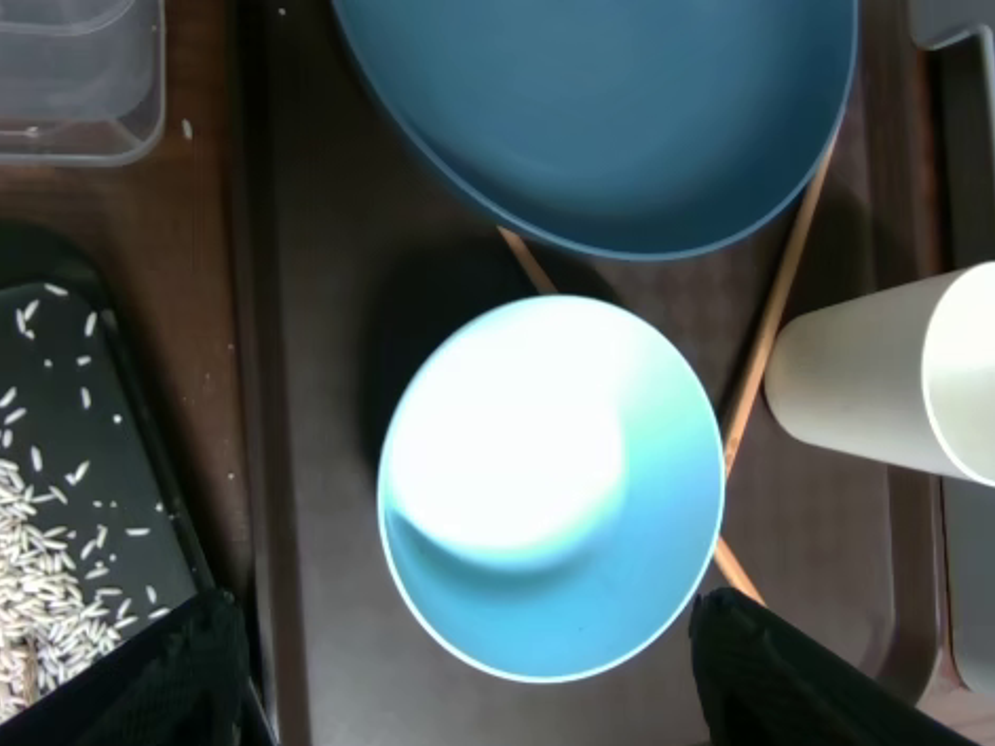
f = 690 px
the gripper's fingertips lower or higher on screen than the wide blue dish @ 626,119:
lower
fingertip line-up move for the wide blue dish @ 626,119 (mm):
65 to the right; 46 up
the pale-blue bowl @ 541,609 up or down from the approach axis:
down
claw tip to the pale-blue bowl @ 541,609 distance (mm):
151
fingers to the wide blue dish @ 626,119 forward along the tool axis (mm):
224
